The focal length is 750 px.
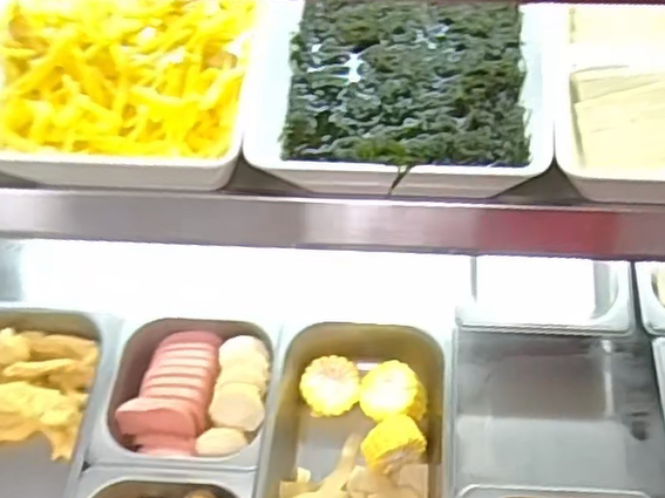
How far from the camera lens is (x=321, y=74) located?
57.3 cm

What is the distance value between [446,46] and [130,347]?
0.43 m

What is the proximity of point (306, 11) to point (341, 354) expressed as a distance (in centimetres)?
34.4

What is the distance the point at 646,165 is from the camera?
1.697 ft

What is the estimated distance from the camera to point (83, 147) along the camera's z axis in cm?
54.5

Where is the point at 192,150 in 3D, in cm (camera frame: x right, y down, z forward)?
(-9.8, -6.9, 53.9)

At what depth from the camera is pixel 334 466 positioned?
73.3 centimetres

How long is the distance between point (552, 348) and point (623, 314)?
0.08m

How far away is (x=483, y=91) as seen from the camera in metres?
0.54

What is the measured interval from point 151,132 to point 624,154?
338mm

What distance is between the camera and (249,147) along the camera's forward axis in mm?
500

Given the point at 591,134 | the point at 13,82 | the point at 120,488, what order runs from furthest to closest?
the point at 120,488 > the point at 13,82 > the point at 591,134

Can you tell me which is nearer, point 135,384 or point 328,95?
point 328,95

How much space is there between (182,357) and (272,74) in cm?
33.9

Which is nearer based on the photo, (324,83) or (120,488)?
(324,83)

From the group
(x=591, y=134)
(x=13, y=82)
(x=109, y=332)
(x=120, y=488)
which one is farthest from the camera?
(x=109, y=332)

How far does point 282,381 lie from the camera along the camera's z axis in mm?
725

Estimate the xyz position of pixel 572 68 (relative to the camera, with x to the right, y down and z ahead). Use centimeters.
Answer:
(17.5, -13.1, 53.4)

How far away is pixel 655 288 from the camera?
29.91 inches

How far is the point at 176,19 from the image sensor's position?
0.60m

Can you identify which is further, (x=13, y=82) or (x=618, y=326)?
(x=618, y=326)

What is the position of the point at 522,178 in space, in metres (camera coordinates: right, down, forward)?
(0.128, -0.047, 0.494)

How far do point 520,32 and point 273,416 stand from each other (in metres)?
0.40
